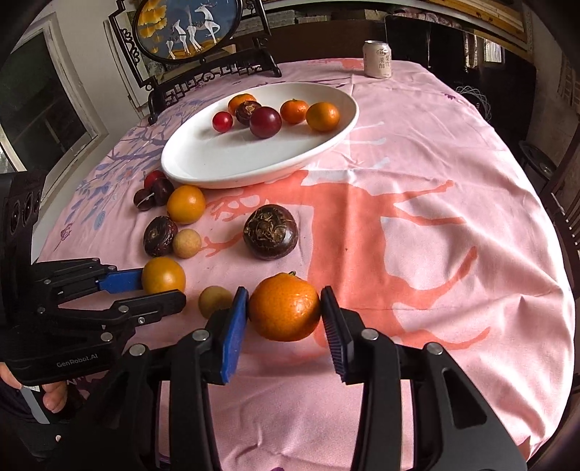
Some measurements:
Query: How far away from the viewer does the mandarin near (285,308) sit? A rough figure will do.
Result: 10 cm
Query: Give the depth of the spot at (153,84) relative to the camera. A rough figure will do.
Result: 45 cm
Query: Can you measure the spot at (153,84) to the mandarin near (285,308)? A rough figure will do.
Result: 70 cm
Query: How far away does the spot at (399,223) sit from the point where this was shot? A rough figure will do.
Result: 15 cm
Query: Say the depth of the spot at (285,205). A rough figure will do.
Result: 19 cm
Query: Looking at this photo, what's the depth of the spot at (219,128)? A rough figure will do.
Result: 28 cm
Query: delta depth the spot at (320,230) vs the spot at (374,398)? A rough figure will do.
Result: 12 cm
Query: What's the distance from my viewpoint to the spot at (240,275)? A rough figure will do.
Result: 16 cm
